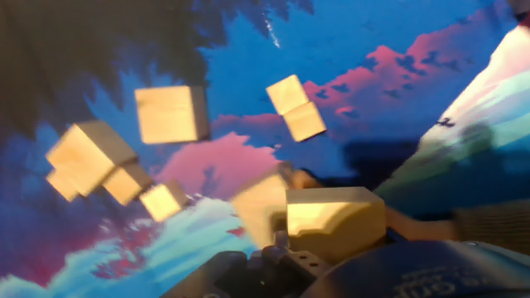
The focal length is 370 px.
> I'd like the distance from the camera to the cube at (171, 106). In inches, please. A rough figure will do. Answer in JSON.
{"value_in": 13}
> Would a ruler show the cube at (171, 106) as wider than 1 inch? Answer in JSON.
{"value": true}
